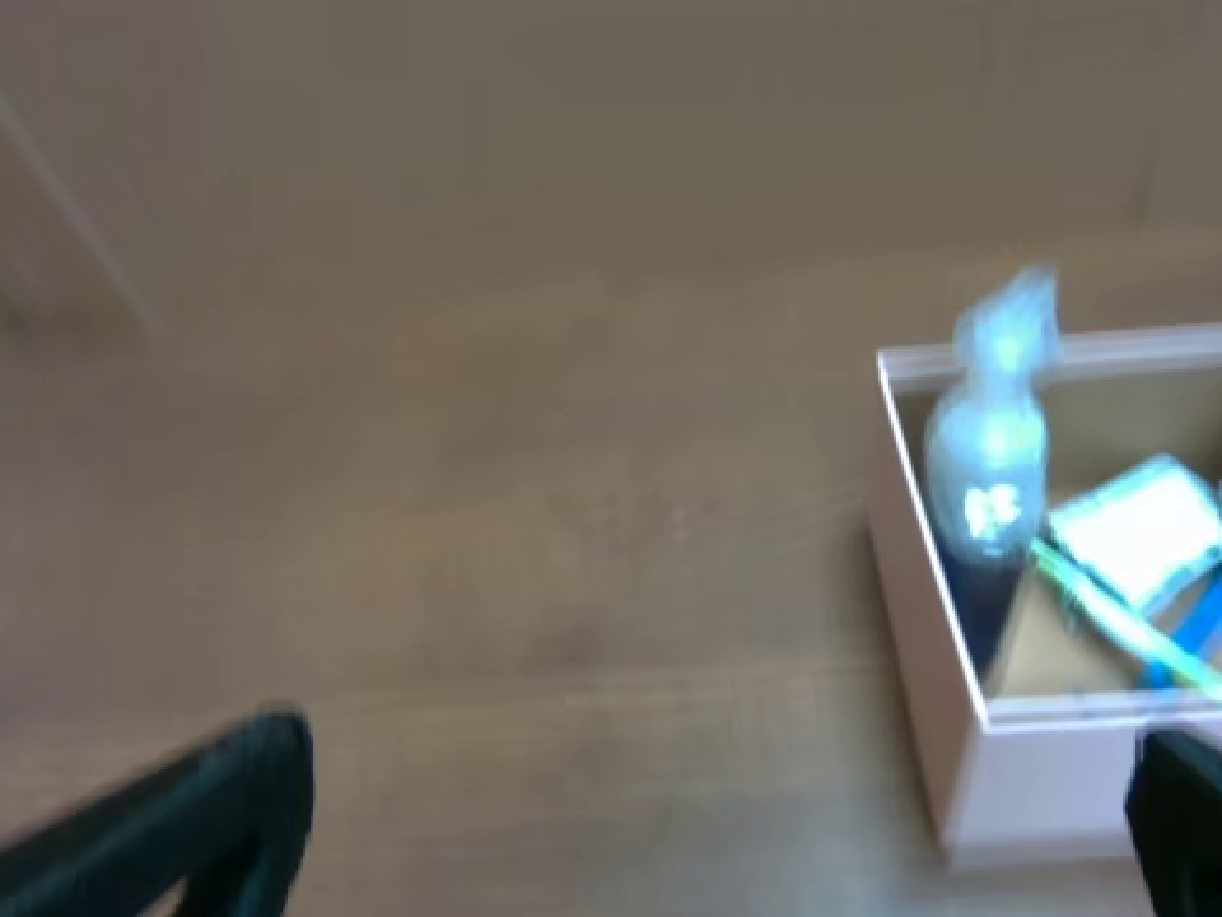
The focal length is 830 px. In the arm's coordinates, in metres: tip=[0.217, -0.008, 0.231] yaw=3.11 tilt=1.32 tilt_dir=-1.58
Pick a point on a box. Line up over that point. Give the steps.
Box: pixel (1205, 393)
Spot straight below the gripper: below the picture
Offset right in the picture ≈ 0.220 m
Offset up in the picture ≈ 0.279 m
Picture right, in the arm's axes = (cos(yaw), sin(yaw)) = (cos(3.11), sin(3.11)) = (-1.000, 0.032)
Picture up, in the arm's axes = (-sin(yaw), cos(yaw)) = (-0.032, -1.000)
Move = offset right × picture right + offset up × picture up = 0.220 × (-1.000, 0.032) + 0.279 × (-0.032, -1.000) = (-0.229, -0.272) m
Goal = tip + move = (0.217, -0.008) + (-0.229, -0.272) = (-0.012, -0.280) m
Distance to move = √((-0.229)² + (-0.272)²) = 0.356 m
Lined up already (within 0.02 m)? 0.356 ≥ 0.02, so no
